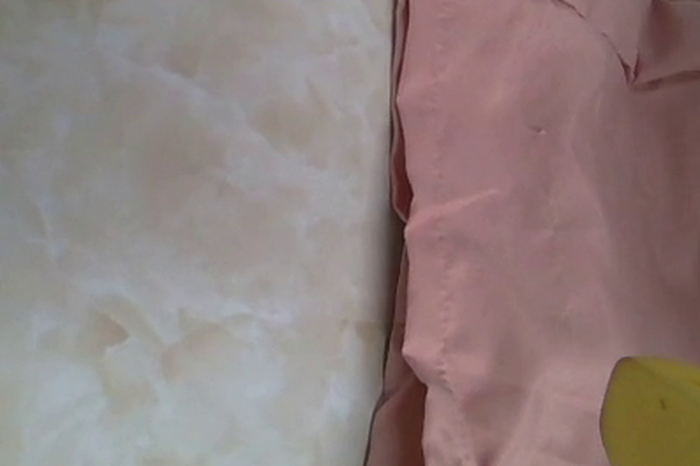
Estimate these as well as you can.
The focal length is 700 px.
Left or right: where is the pink cloth at (x=610, y=136) relative to the jaws? Reply in plain English. Answer: Right for the pink cloth at (x=610, y=136).
From the tips of the fingers, how far forward along the approach axis is the pink cloth at (x=610, y=136)? Reply in plain English. Answer: That'd be 23.5 cm.
